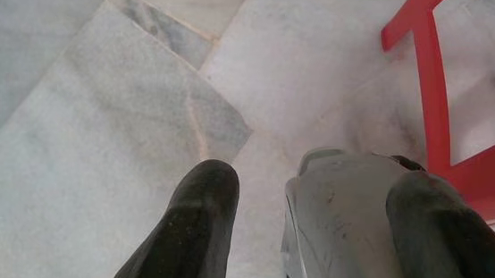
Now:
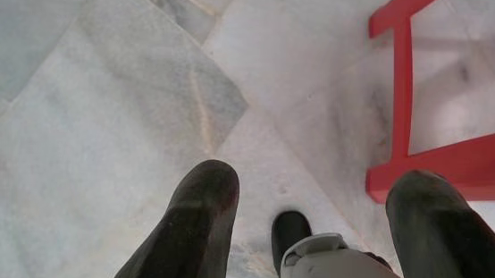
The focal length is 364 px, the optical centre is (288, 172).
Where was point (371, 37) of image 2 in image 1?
[385, 49]
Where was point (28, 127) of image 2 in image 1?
[3, 169]
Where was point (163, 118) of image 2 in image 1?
[155, 151]
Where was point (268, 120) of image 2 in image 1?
[276, 146]
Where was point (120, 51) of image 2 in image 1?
[109, 81]
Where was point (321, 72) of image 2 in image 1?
[332, 90]
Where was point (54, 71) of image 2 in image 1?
[36, 106]
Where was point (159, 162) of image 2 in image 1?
[150, 201]
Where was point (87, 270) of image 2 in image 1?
out of view
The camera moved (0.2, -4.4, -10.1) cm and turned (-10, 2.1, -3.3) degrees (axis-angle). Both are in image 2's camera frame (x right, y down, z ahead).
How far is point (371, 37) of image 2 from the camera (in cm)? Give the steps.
Match in image 1: (385, 49)
Lens distortion: small
Corrected for the turn = (385, 49) rotated by (10, -2.1, 3.3) degrees = (387, -19)
Shift in y = -19 - 37 = -56 px
Pixels from centre = -19 - 172 = -191 px
Depth = (focal length * move down - pixels from centre * move ahead) / shift = (364 * (-4.4) - (-191) * (-10.1)) / (-56) = (-1601.6 - 1929.1) / (-56) = -3530.7 / (-56) = 63.0 cm
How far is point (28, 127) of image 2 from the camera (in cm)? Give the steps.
Match in image 1: (3, 169)
Lens distortion: small
Corrected for the turn = (3, 169) rotated by (10, -2.1, 3.3) degrees = (-23, 86)
Shift in x = -23 - 28 = -51 px
Pixels from centre = -23 - 288 = -311 px
Depth = (focal length * move right - pixels from centre * move ahead) / shift = (364 * 0.2 - (-311) * (-10.1)) / (-51) = (72.8 - 3141.1) / (-51) = -3068.3 / (-51) = 60.2 cm
